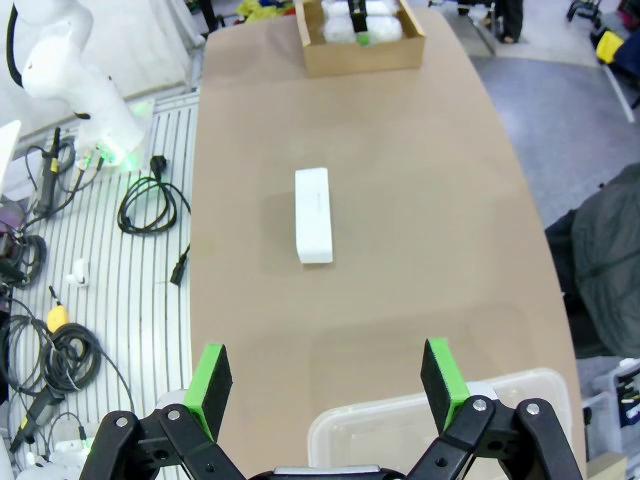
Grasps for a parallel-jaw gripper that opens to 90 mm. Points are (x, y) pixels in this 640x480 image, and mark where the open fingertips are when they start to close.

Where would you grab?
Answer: [[292, 218], [336, 215]]

